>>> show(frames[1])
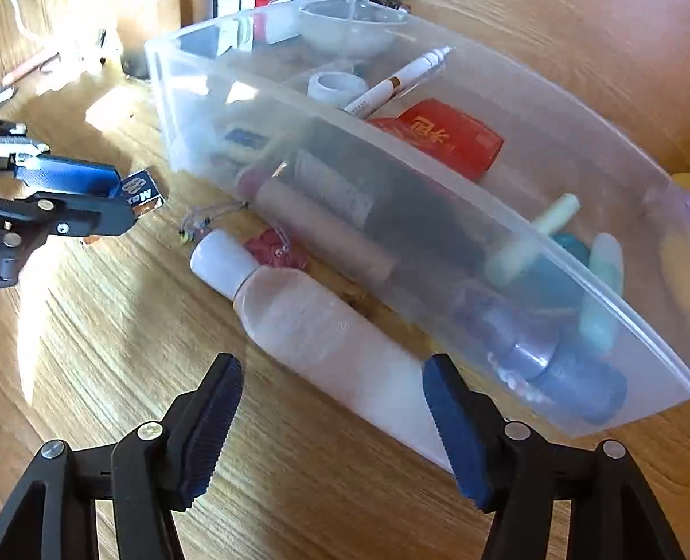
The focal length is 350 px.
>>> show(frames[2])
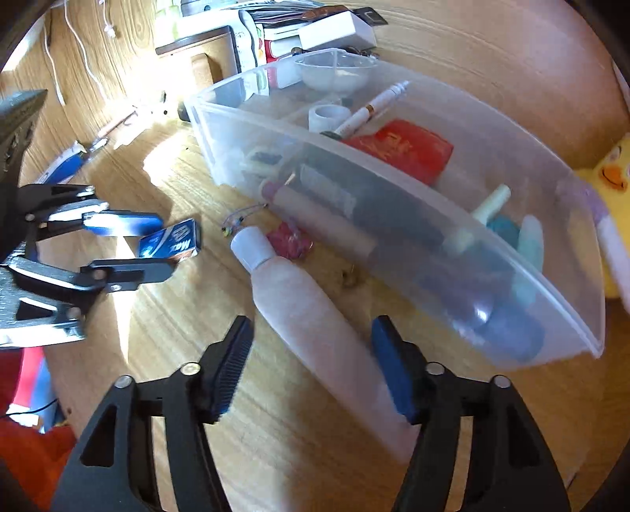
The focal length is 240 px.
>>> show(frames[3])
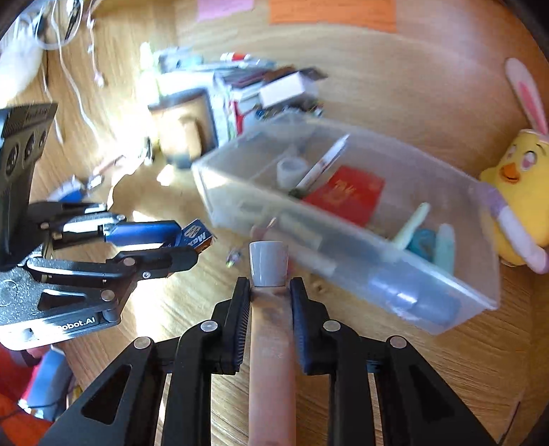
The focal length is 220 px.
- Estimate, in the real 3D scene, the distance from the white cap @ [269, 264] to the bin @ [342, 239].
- About 0.052 meters.
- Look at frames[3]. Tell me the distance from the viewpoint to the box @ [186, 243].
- About 0.144 meters.
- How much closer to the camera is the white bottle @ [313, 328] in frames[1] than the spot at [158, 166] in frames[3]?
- 0.209 meters.
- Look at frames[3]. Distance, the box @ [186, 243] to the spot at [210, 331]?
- About 0.085 meters.
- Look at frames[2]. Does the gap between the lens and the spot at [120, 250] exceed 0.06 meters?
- Yes.
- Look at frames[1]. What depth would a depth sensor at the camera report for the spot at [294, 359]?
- About 0.125 meters.
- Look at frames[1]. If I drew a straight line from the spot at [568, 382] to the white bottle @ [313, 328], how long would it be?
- About 0.098 meters.
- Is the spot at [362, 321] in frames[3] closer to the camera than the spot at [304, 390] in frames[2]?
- No.
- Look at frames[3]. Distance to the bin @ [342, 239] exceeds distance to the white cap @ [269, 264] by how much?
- About 0.025 meters.
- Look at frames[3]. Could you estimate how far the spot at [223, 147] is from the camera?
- About 0.193 meters.
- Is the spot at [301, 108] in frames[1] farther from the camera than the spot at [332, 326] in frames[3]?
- Yes.
